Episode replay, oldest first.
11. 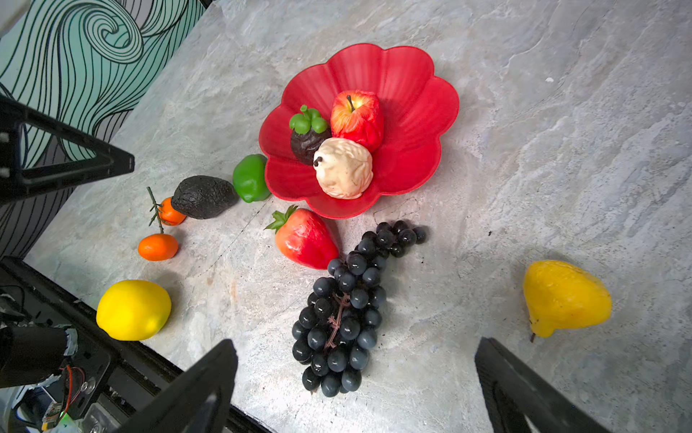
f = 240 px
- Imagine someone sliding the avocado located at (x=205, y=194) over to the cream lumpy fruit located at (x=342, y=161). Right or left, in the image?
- right
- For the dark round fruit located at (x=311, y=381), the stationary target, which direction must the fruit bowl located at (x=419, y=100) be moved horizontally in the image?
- left
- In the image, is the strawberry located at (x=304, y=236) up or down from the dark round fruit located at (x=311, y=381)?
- up
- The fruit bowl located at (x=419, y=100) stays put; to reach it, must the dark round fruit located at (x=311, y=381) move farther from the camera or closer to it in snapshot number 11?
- farther
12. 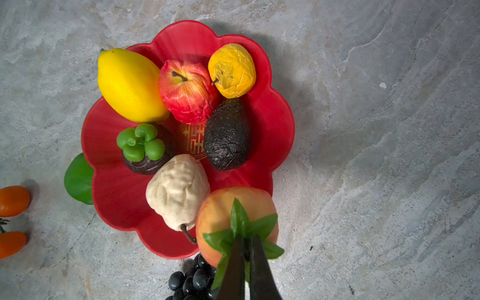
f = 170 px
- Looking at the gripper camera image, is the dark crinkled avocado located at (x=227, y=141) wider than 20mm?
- yes
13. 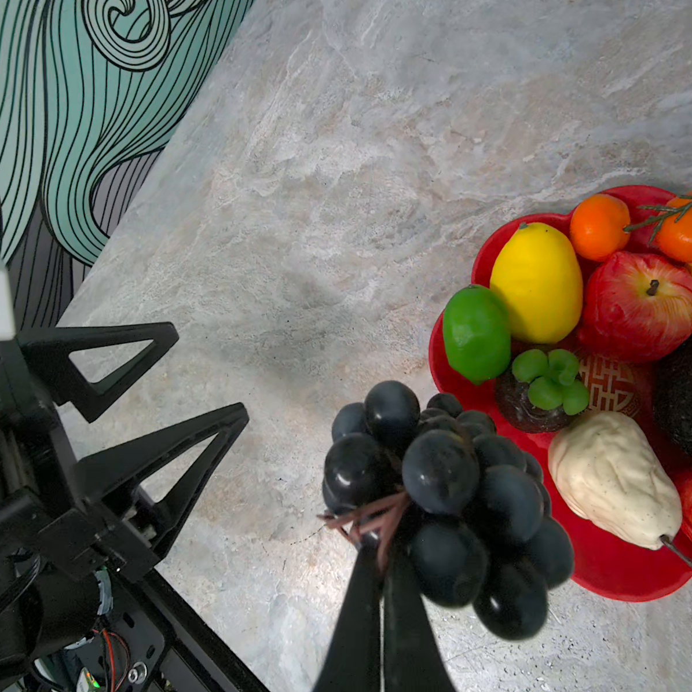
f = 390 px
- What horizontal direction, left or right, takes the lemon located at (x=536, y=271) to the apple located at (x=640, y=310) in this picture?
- right
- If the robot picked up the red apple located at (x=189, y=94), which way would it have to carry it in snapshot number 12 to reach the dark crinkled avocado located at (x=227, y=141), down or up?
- down
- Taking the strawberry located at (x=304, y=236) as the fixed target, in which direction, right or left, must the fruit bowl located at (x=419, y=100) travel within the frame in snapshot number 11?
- left
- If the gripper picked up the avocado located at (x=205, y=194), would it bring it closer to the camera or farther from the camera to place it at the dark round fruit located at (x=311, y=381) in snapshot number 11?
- closer
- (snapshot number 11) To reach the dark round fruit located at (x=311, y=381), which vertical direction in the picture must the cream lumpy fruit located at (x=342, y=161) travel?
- down
